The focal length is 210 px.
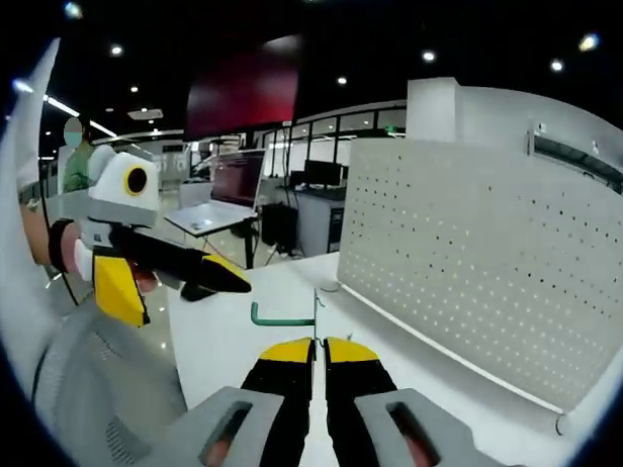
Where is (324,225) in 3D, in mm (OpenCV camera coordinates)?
(143, -86, 2429)

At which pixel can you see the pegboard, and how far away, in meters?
[487,272], 0.247 meters

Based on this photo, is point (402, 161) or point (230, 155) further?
point (230, 155)

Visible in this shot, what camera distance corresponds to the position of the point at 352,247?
0.51 meters

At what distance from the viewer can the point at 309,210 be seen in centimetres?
257.1

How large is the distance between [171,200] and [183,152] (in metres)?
1.52

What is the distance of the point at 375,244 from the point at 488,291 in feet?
0.84

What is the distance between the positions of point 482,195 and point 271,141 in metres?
6.40

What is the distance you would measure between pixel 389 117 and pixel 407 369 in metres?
4.09

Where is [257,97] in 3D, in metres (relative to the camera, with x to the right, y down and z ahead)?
(-0.178, -0.440, 0.575)

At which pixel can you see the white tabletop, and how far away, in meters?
[295, 292], 0.509 meters

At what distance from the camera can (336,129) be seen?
4.43 metres

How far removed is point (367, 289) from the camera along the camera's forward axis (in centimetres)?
47.5

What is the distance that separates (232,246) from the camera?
2.76 m

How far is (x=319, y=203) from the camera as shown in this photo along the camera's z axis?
2.44 meters

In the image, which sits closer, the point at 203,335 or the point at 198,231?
the point at 203,335

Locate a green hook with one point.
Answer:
[284, 322]

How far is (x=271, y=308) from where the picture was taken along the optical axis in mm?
438

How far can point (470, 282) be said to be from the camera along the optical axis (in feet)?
0.90

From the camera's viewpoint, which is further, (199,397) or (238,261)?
(238,261)
